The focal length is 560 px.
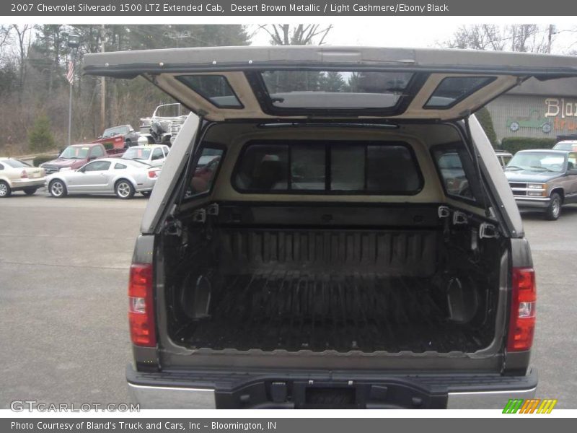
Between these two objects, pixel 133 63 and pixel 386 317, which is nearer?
pixel 133 63

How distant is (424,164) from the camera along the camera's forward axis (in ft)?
15.7

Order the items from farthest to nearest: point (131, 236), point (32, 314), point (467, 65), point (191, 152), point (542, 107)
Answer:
point (542, 107) → point (131, 236) → point (32, 314) → point (191, 152) → point (467, 65)

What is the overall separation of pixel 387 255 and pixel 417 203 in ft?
1.69

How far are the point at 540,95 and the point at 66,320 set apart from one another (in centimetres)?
3841

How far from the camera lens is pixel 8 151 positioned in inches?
1681

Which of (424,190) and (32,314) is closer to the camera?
(424,190)

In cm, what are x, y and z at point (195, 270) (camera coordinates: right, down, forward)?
(-65, 38, 396)

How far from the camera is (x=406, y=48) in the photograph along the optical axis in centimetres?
241

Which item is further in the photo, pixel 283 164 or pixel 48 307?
pixel 48 307

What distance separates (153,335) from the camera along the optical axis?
3.05m

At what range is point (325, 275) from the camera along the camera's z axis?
15.9 ft

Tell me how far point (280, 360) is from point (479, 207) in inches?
66.7

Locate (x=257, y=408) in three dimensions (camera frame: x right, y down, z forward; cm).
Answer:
(-16, 100, 292)

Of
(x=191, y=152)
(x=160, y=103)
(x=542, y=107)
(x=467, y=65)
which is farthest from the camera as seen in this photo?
(x=160, y=103)

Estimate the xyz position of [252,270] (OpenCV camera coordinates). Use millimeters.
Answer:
(-312, 475, 4910)

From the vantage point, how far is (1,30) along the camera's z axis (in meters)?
49.2

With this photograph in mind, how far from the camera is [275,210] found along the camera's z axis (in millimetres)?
4980

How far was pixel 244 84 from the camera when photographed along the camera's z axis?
10.2ft

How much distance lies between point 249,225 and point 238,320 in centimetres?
126

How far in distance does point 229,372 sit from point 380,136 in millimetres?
2519

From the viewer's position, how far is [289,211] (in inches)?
195

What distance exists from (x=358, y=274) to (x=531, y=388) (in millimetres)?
2114
